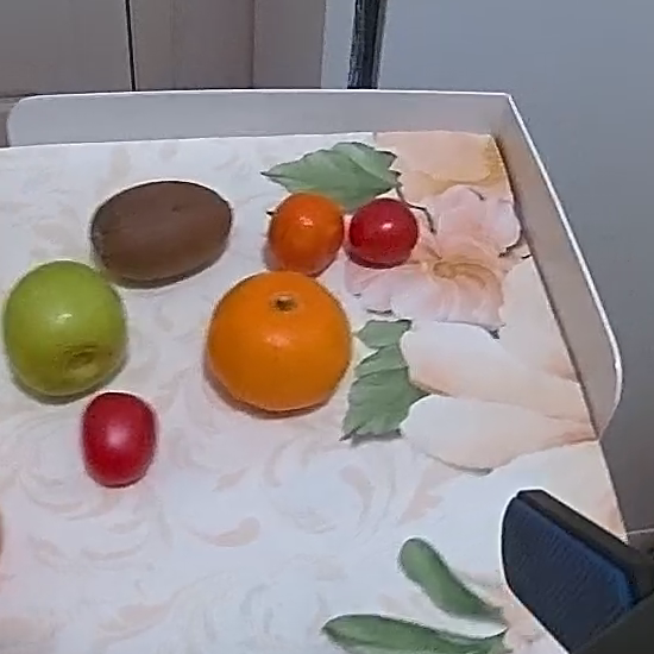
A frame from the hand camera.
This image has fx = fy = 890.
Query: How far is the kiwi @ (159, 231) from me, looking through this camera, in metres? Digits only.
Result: 0.398
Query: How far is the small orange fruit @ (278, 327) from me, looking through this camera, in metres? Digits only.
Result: 0.345
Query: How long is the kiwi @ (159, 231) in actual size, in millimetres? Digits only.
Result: 67
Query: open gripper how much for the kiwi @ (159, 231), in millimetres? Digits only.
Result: 47
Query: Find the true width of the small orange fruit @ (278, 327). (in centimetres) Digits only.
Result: 5.7
